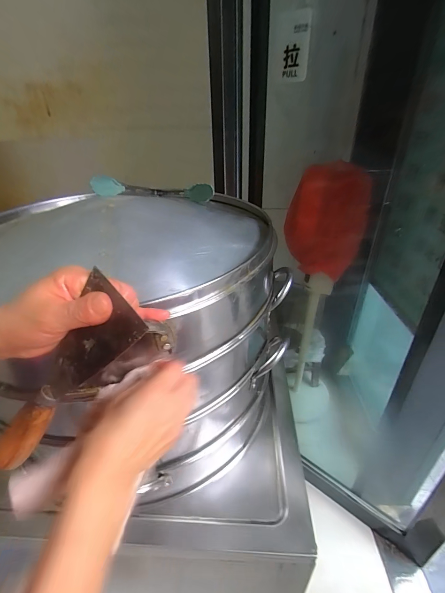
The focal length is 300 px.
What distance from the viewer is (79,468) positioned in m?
0.242

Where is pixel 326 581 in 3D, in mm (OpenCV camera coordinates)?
(349, 959, 1013)

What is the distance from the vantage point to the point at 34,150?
1442 mm

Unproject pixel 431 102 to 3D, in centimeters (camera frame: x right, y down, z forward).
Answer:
(61.6, -57.4, 89.0)

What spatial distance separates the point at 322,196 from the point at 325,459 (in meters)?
1.046

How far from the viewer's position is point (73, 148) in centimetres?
143.5

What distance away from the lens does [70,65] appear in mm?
1278

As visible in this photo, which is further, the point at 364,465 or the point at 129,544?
the point at 364,465

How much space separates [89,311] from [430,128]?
113.4 cm

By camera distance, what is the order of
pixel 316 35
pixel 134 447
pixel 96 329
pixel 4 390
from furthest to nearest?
1. pixel 316 35
2. pixel 4 390
3. pixel 134 447
4. pixel 96 329

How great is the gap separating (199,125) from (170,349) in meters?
1.232

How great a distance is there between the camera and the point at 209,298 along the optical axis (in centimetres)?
34.7

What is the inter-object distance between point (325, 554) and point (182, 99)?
70.59 inches

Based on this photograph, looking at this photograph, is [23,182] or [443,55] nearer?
[443,55]

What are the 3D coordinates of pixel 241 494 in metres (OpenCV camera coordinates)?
(0.033, 0.358, 0.544)

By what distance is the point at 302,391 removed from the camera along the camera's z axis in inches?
60.58

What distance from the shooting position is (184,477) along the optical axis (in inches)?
20.15

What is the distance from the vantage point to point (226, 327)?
392 millimetres

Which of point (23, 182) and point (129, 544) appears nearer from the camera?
point (129, 544)

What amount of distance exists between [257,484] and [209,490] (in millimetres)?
91

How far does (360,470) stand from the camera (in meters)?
1.175

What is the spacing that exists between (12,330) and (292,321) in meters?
1.466

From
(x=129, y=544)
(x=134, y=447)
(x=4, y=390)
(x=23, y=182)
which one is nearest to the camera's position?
(x=134, y=447)
